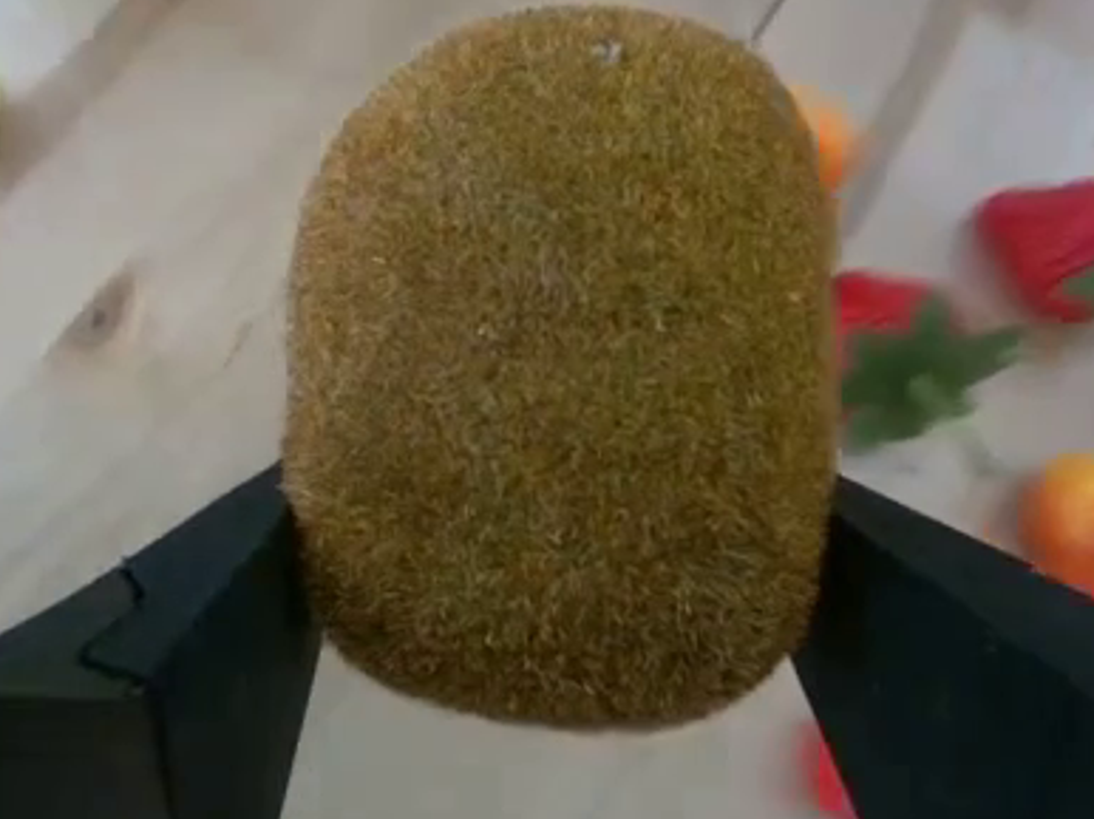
Does the kiwi located at column 559, row 327 surpass 7cm in width?
a. Yes
b. No
Answer:
b.
